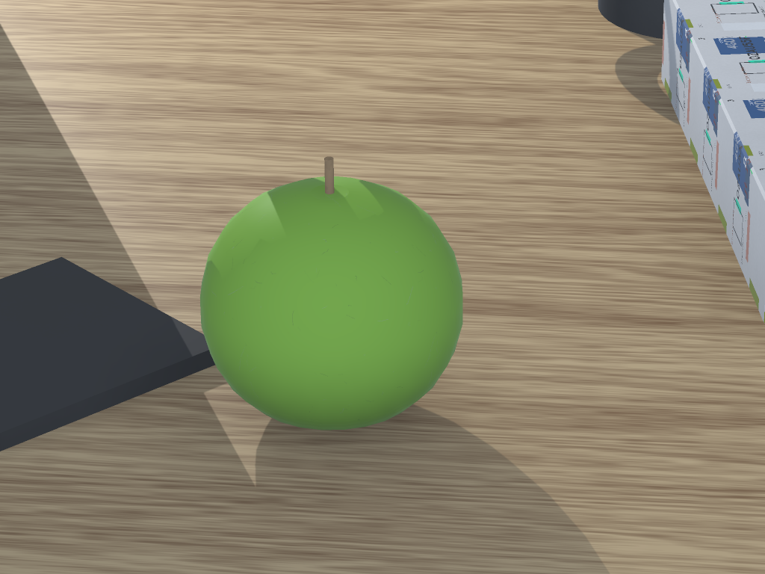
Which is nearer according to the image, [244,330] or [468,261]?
[244,330]

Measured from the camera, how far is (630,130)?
0.998 meters

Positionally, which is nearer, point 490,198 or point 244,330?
point 244,330

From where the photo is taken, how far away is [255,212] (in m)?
0.791

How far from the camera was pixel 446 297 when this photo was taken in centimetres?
78.8

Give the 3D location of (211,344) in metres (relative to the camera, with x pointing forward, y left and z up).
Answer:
(0.794, 0.047, -0.016)

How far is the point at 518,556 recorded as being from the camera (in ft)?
2.457

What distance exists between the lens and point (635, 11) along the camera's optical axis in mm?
1077

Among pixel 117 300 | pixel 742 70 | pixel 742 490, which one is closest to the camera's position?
pixel 742 490

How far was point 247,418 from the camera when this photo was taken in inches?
32.15

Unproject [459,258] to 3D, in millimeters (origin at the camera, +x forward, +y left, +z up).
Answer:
(909, -24, 9)

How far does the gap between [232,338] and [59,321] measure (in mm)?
95

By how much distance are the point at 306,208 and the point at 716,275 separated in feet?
0.551

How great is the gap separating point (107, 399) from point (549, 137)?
0.234 m

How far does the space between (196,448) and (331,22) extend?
328mm

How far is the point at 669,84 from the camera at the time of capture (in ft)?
3.351

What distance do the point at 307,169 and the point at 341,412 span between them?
0.201 meters

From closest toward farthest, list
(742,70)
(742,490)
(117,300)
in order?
(742,490), (117,300), (742,70)

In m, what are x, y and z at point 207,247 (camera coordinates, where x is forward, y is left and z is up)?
(0.918, 0.056, 0.012)

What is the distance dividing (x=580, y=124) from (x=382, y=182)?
0.084 meters

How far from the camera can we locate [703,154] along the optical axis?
37.68 inches

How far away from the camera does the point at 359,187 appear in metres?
0.796
